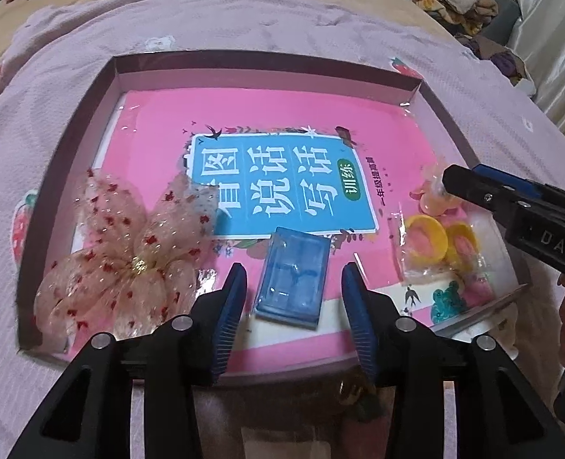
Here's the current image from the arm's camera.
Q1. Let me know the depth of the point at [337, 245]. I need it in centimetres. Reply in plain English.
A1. The distance from the camera to the point at [337, 245] is 16.6 centimetres.

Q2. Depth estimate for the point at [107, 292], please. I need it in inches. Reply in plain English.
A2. Measured from the camera, the point at [107, 292] is 4.1 inches away.

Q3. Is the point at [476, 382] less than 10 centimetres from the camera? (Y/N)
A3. Y.

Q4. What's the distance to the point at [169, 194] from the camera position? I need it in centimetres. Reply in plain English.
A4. The range from the camera to the point at [169, 194] is 13.1 centimetres.

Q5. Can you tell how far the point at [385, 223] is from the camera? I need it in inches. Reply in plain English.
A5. In camera coordinates, the point at [385, 223] has a depth of 7.1 inches.

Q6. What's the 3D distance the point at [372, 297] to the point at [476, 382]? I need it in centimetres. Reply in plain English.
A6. As the crow flies, the point at [372, 297] to the point at [476, 382] is 5.0 centimetres.

